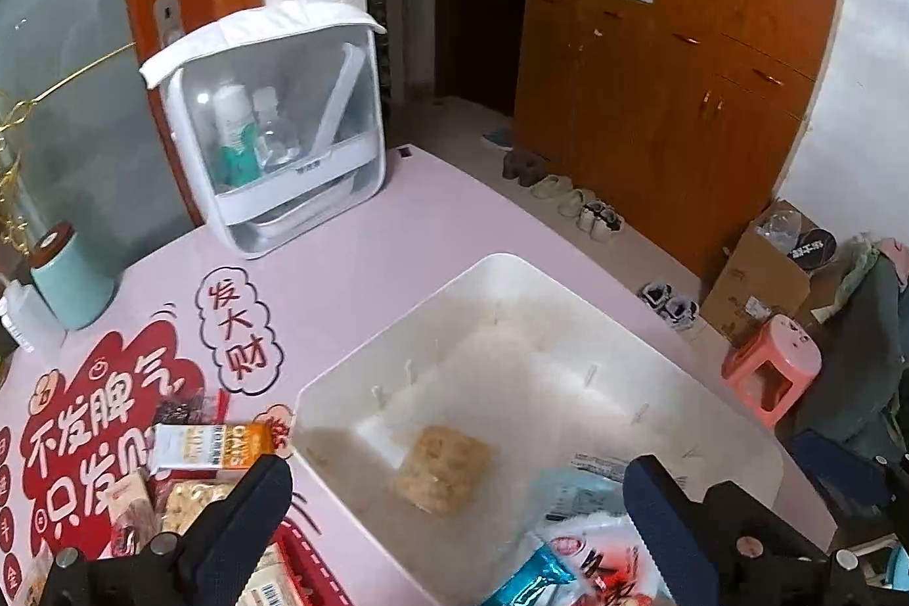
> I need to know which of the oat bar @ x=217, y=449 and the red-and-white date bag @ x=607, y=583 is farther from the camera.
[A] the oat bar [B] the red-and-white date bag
[A]
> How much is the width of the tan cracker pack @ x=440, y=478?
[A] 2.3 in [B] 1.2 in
[A]
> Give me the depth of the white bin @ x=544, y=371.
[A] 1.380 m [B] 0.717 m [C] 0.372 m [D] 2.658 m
[C]
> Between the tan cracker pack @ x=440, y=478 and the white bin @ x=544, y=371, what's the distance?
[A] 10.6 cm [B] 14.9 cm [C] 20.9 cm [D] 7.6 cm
[B]
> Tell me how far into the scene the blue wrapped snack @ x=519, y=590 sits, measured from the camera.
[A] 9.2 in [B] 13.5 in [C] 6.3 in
[A]
